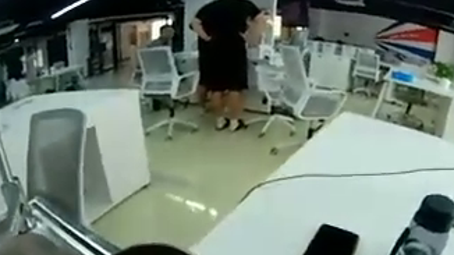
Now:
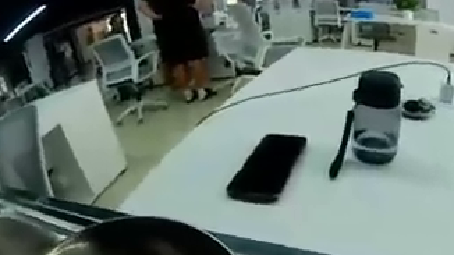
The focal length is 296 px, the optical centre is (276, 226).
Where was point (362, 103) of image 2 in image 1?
[421, 226]
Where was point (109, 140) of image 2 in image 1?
[139, 152]
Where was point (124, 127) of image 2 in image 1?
[152, 139]
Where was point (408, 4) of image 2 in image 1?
[447, 73]
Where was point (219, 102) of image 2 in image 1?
[249, 136]
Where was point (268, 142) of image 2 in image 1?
[324, 234]
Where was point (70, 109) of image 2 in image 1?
[107, 113]
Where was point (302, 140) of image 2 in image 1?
[355, 237]
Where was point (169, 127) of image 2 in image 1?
[195, 151]
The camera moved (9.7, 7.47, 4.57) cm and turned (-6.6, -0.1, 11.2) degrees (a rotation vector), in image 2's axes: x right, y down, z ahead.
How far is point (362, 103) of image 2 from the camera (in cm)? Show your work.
In image 1: (421, 226)
Lens distortion: too large to triangulate
Depth by eye ≈ 36.4 cm
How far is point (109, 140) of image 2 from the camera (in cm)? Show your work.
In image 1: (139, 152)
Lens distortion: too large to triangulate
Depth by eye ≈ 176.4 cm
